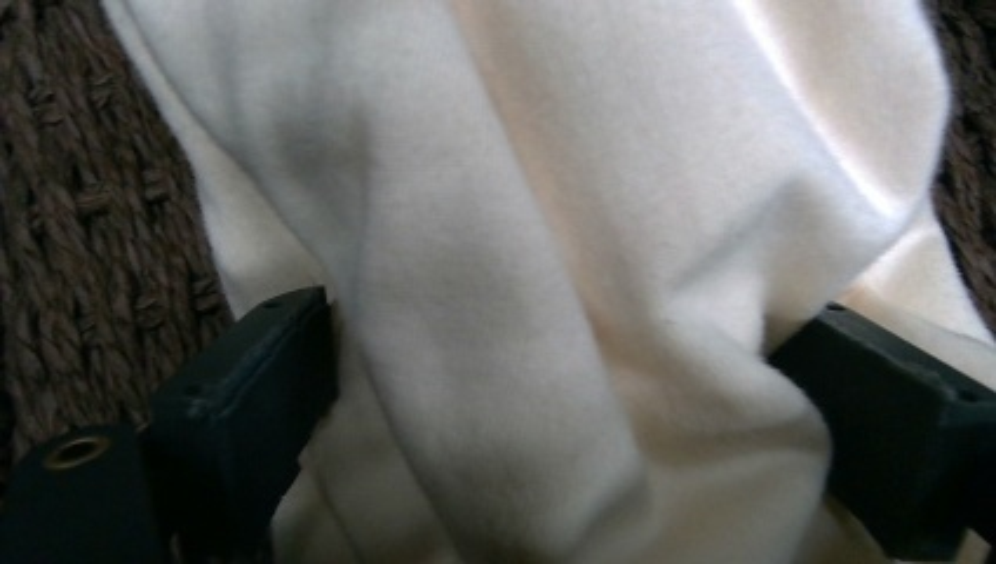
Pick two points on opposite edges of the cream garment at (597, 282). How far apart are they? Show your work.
Actual span: about 13.8 cm
Opposite edges: (226, 282), (957, 282)
Apparent span = 957 - 226 = 731 px
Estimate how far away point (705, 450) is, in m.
0.081
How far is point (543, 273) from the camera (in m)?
0.075
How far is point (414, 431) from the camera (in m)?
0.077
